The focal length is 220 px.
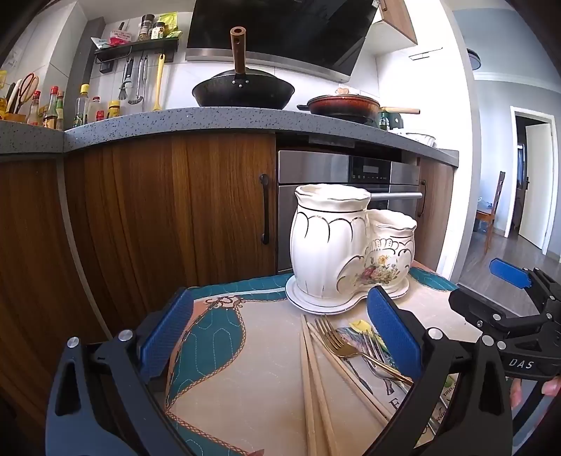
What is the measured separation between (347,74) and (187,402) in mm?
1410

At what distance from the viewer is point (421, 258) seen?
0.868 metres

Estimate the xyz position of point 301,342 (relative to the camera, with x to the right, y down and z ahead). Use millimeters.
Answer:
(26, 122, 213)

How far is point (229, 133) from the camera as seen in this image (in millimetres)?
386

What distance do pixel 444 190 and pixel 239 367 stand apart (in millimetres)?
1129

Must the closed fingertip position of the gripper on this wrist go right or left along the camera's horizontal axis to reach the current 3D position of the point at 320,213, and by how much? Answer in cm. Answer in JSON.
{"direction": "right", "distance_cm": 4.2}

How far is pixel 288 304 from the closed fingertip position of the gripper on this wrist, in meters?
0.160

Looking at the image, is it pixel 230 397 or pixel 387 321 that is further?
pixel 230 397

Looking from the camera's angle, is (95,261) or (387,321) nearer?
(387,321)

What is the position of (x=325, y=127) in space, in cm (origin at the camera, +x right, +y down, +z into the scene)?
(10.9, -23.1, 43.7)

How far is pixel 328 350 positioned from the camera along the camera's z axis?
197 millimetres

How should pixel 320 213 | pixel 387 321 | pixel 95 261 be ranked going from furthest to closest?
pixel 95 261, pixel 320 213, pixel 387 321

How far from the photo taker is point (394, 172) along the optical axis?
0.611 m

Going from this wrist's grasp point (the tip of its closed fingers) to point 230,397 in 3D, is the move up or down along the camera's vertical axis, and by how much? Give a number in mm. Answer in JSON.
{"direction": "down", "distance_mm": 110}

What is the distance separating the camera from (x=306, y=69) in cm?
88.5

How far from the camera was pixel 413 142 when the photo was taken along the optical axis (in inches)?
22.82

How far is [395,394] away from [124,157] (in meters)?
0.519

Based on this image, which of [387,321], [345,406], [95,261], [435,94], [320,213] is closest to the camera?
[387,321]

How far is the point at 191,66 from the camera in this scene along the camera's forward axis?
0.719m

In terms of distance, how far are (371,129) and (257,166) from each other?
33.0cm

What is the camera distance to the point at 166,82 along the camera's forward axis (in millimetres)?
696

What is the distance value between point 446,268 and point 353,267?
1.170m

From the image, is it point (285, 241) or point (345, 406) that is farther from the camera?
point (285, 241)

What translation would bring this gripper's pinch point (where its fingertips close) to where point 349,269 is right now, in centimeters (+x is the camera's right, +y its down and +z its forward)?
(7.6, 0.7, 8.6)

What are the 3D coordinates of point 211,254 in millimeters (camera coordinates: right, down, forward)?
(-141, 52, 445)

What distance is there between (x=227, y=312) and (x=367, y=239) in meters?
0.187

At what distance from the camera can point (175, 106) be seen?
75.9 cm
